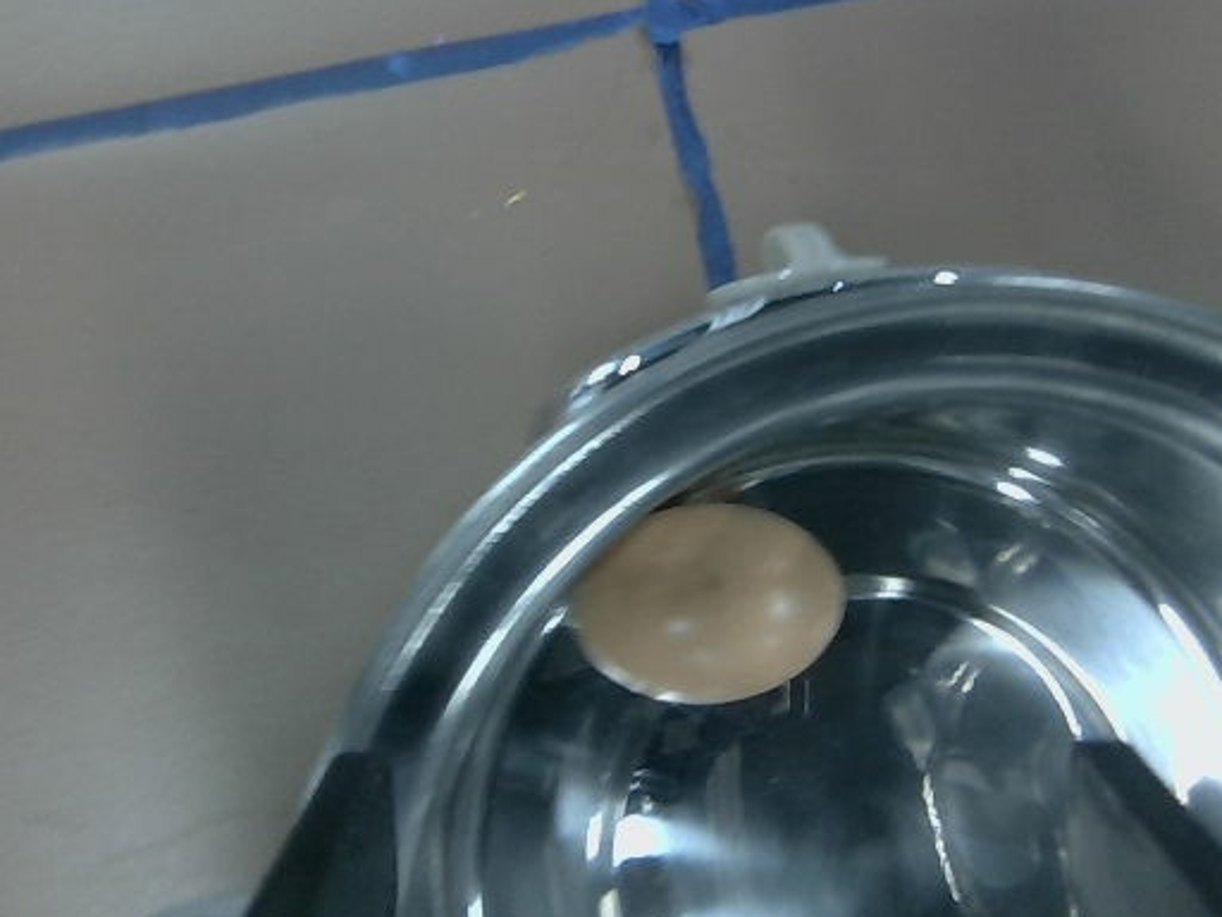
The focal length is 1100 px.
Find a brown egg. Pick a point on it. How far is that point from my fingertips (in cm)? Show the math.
Where the fingertips would meet: pixel (721, 775), depth: about 16.0 cm
Brown egg: pixel (717, 600), depth: about 25.5 cm
Ahead = object depth - fingertip depth = 25.5 - 16.0 = 9.5 cm
Right of the fingertips: about 0.6 cm
Down from the fingertips: about -0.6 cm
Distance = sqrt(ahead^2 + right^2 + down^2) = sqrt(9.5^2 + 0.6^2 + (-0.6)^2) = 9.5 cm
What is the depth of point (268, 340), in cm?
33.1
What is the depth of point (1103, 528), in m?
0.29
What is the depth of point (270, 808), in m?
0.32
